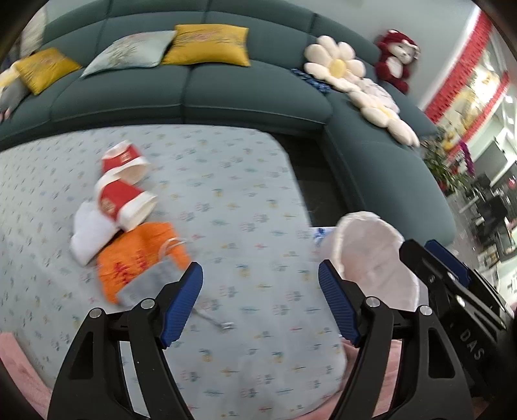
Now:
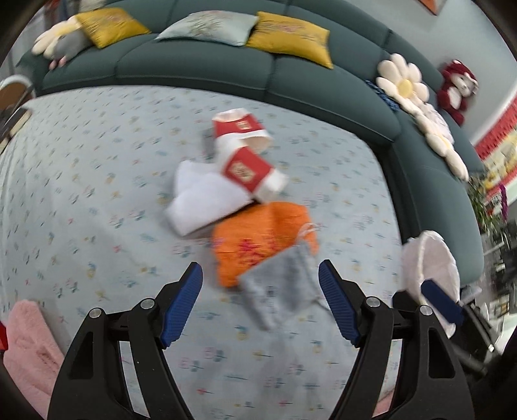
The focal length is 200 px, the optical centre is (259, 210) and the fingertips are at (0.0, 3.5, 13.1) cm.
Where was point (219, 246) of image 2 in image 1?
[100, 271]
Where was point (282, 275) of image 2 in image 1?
[151, 289]
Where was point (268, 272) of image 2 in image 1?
[139, 288]
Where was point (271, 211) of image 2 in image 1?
[138, 234]
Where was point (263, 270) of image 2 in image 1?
[135, 287]
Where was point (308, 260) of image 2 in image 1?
[174, 274]
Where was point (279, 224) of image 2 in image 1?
[146, 244]
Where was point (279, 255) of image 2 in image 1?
[146, 272]
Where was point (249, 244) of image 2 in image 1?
[120, 266]
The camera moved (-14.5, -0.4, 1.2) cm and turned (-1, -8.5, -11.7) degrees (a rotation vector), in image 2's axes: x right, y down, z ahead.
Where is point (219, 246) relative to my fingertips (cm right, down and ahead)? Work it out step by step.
Match in image 1: (100, 271)
Lens distortion: too large to triangulate
Estimated depth: about 20.5 cm
Right of the camera: about -4.2 cm
Down from the camera: about 3.9 cm
From the fingertips = (right, down, depth) - fingertips = (-4.2, 3.9, 20.5) - (0.0, 3.5, 13.1) = (-4.2, 0.4, 7.4) cm
If I closed now, would that point be between the fingertips? no
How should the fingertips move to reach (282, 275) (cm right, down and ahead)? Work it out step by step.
Match in image 1: (151, 289)
Lens distortion: too large to triangulate
Estimated depth: about 21.9 cm
Right of the camera: about 2.6 cm
Down from the camera: about 7.5 cm
From the fingertips = (right, down, depth) - fingertips = (2.6, 7.5, 21.9) - (0.0, 3.5, 13.1) = (2.6, 4.0, 8.8) cm
If I closed now, would that point be between the fingertips? no
